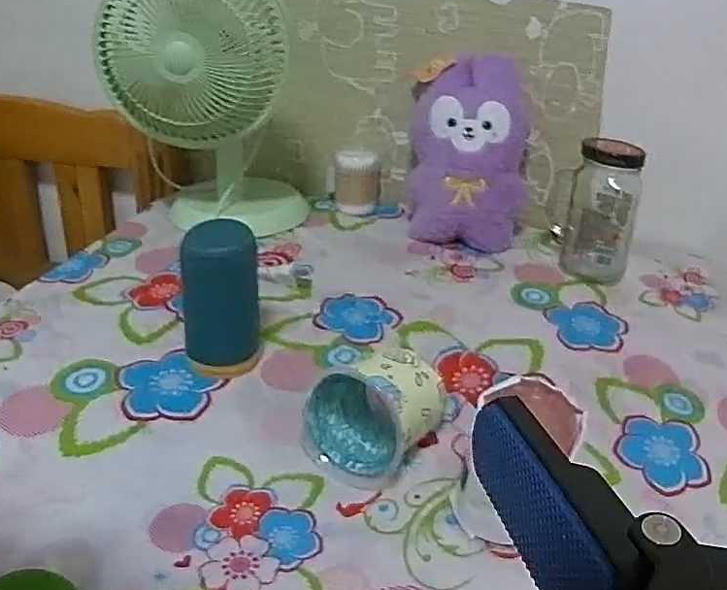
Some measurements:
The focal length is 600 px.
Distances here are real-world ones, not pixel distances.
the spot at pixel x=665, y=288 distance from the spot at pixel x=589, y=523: 60.6 cm.
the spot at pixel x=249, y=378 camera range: 44.1 cm.
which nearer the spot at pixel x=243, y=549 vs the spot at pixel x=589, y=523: The spot at pixel x=589, y=523.
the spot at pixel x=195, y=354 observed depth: 43.1 cm.
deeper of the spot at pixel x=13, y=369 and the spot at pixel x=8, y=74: The spot at pixel x=8, y=74.
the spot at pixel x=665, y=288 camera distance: 60.7 cm.
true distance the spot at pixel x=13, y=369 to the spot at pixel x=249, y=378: 19.1 cm.
